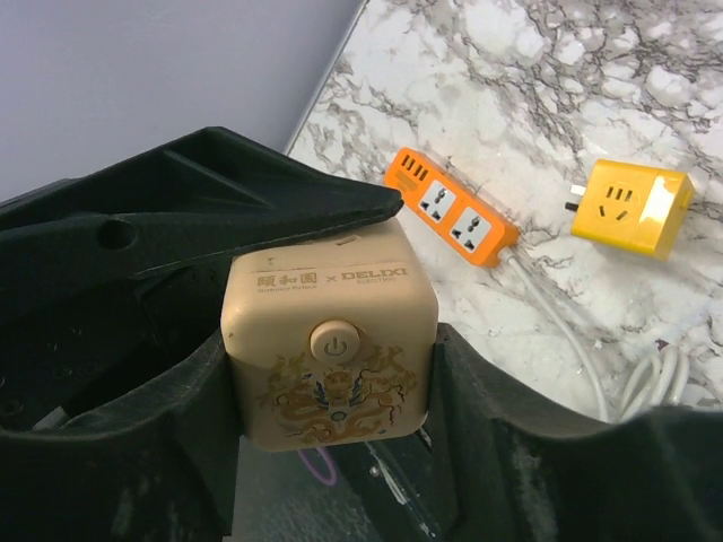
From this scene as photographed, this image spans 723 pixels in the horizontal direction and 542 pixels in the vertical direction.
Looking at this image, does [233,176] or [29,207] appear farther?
[233,176]

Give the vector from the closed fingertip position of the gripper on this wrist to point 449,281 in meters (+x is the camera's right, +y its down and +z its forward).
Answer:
(0.095, -0.011, 0.324)

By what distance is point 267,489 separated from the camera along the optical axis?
2.137ft

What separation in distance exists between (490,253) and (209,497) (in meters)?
0.366

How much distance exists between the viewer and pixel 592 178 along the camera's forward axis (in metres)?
0.327

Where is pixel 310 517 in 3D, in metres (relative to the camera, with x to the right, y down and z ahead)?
(-0.073, 0.327, 0.589)

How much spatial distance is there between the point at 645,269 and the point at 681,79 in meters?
0.150

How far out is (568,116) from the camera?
0.399 m

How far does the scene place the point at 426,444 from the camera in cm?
48.5

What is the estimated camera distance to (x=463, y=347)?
11.5 cm

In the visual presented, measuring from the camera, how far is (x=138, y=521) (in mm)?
60

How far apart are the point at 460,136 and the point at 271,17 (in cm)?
31.5

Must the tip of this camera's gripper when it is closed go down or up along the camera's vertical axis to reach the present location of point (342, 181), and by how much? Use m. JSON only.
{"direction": "up", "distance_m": 0.050}

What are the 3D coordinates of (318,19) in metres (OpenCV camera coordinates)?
(-0.066, -0.356, 0.615)

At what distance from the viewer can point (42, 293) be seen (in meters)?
0.111

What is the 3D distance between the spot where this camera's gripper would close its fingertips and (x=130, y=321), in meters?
0.075

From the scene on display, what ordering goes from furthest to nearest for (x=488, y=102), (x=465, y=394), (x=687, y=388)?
(x=488, y=102) > (x=687, y=388) > (x=465, y=394)

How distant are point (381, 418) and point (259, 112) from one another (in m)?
0.631

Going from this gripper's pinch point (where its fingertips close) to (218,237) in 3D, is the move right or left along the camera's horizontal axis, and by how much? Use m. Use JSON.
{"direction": "left", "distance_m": 0.035}

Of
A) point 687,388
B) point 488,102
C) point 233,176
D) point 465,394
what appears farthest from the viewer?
point 488,102

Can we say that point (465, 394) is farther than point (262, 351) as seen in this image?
No

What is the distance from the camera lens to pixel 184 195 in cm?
15.0

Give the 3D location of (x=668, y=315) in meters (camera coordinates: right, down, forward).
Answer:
(0.235, 0.032, 0.340)

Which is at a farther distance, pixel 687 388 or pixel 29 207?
pixel 687 388

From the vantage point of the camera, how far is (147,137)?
0.599m

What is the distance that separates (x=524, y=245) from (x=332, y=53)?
0.434 meters

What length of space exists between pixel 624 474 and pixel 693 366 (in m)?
0.371
